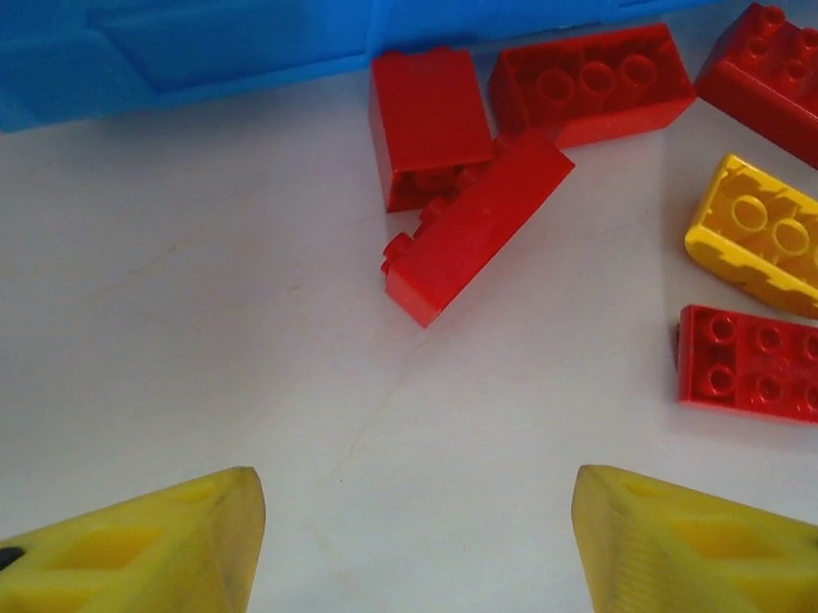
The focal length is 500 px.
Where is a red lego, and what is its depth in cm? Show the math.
Location: (430, 267)
Edge pixels: (452, 199), (500, 247)
Apparent size = sqrt((500 - 452)^2 + (247 - 199)^2) = 68 px
Actual size ≈ 2.0 cm
Distance from the camera = focal length * actual size / apparent size = 500 * 2.0 / 68 = 14.7 cm
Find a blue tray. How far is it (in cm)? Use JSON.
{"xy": [78, 58], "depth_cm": 12.2}
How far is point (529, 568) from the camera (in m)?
0.157
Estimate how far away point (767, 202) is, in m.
0.170
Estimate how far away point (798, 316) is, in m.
0.183
